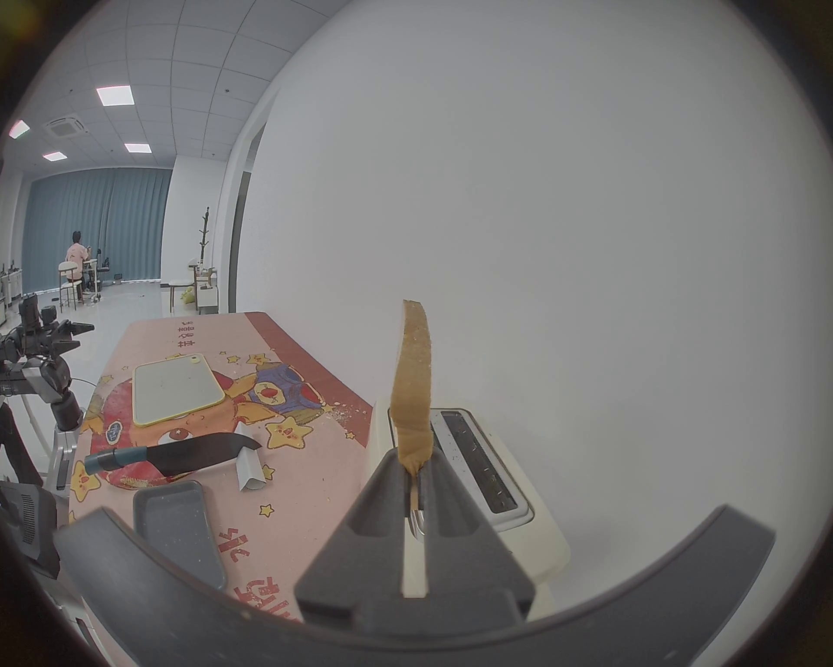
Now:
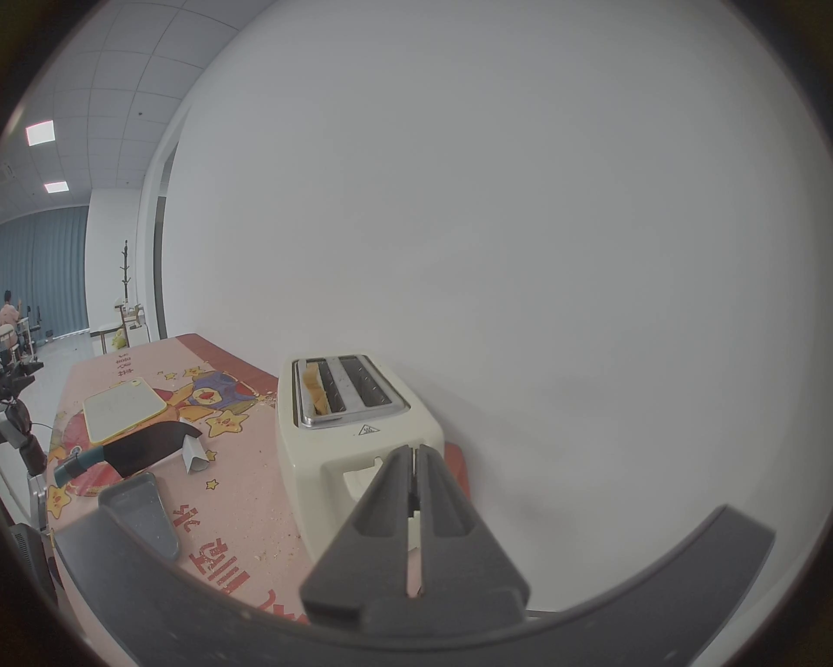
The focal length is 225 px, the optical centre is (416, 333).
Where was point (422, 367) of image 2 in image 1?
[522, 429]
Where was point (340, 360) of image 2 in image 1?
[443, 417]
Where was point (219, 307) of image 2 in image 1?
[294, 296]
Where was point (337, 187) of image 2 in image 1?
[455, 197]
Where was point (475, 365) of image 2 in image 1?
[583, 443]
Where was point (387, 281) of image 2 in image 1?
[505, 326]
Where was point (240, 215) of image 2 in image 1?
[330, 206]
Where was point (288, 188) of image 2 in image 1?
[392, 187]
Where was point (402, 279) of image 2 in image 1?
[525, 328]
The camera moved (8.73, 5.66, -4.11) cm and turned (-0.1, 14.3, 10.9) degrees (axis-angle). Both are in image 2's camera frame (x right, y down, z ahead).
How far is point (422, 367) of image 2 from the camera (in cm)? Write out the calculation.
Match in image 1: (522, 429)
Lens distortion: too large to triangulate
Estimated depth ≈ 35.5 cm
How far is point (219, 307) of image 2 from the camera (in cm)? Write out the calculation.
Match in image 1: (294, 296)
Lens distortion: too large to triangulate
Estimated depth ≈ 61.2 cm
